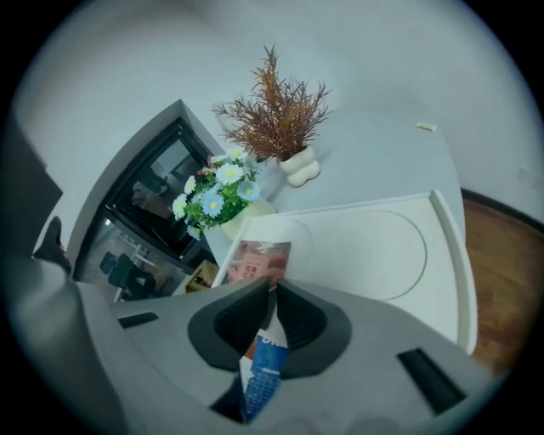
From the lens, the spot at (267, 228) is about 172 mm away.
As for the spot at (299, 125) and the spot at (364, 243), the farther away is the spot at (299, 125).
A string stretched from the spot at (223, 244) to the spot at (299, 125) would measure 345 mm.
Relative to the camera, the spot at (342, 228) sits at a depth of 116 mm.
